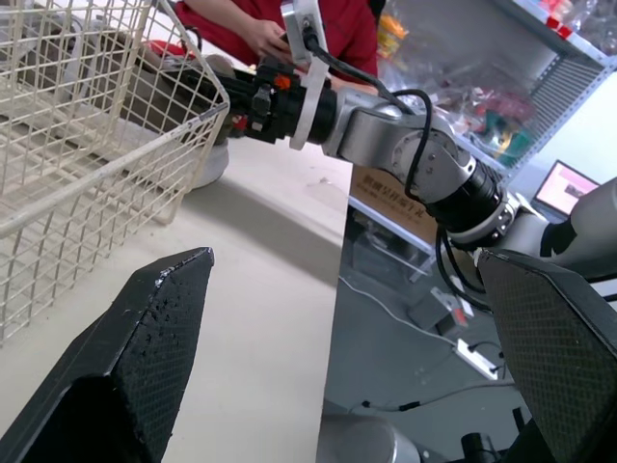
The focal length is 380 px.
Give the depth of the spot at (x=411, y=175) relative to the camera. Use m.
Answer: Roughly 0.317 meters from the viewpoint.
Pick the nearer of the spot at (x=448, y=168) and the spot at (x=551, y=293).
Answer: Going with the spot at (x=551, y=293).
How much more depth does the spot at (x=311, y=177) have than the spot at (x=284, y=82), in m?
Answer: Approximately 0.176 meters.
Is the spot at (x=4, y=119) at less than 0.4 meters from the camera? Yes or no?
Answer: Yes
